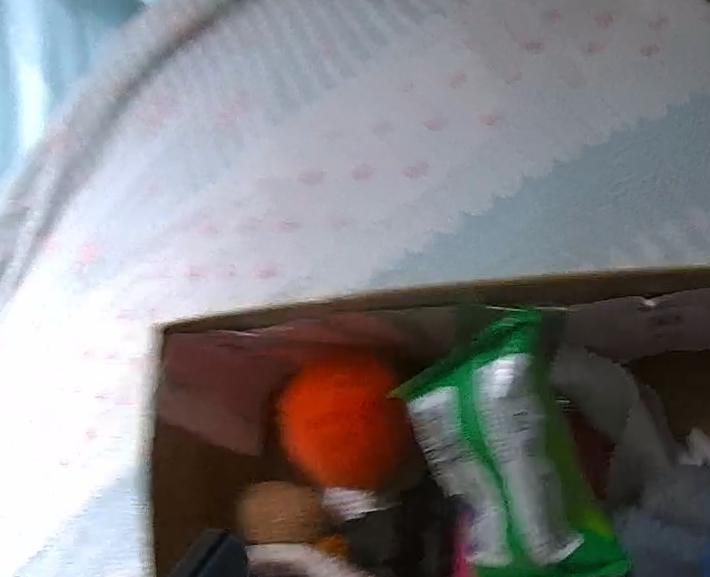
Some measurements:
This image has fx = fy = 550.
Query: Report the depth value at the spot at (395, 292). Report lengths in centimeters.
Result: About 21.2 cm.
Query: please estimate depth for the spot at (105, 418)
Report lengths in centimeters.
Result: About 44.4 cm.
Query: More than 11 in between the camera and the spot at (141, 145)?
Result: Yep.
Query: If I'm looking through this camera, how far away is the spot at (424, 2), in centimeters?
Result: About 40.4 cm.
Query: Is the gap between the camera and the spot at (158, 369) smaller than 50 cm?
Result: Yep.
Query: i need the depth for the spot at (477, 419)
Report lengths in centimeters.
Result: About 18.9 cm.
